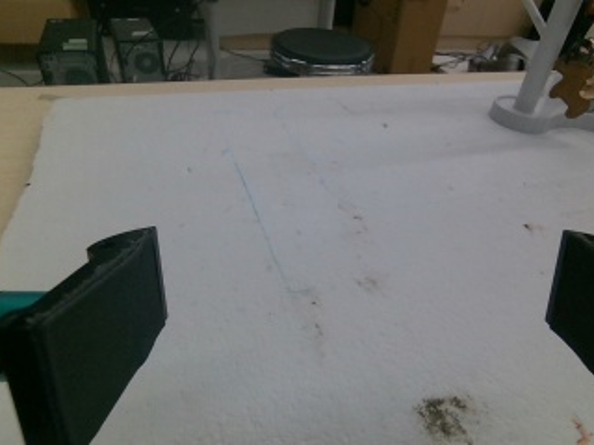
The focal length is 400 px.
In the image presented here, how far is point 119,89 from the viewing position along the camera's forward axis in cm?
41.7

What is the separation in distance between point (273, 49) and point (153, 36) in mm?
551

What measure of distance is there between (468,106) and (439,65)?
89.90 inches

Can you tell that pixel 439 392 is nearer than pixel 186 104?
Yes

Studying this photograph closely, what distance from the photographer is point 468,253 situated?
23.4 cm

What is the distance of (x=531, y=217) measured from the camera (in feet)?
0.877

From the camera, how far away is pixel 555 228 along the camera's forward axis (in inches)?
10.21

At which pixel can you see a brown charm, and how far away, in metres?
(576, 82), 0.342 metres

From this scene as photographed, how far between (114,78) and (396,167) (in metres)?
1.498

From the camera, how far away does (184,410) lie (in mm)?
153

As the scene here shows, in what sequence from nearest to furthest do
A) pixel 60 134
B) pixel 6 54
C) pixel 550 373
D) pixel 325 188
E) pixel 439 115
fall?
pixel 550 373 < pixel 325 188 < pixel 60 134 < pixel 439 115 < pixel 6 54

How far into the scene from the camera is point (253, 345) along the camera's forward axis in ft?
0.581

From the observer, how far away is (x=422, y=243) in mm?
238

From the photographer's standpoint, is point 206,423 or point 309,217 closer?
point 206,423

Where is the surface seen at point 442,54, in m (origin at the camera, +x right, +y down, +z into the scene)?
(0.981, -1.130, 2.645)

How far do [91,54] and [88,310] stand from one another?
1.453 meters

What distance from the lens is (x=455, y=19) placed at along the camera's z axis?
2.720 metres

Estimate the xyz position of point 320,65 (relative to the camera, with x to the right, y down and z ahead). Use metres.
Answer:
(0.064, -0.429, 1.092)
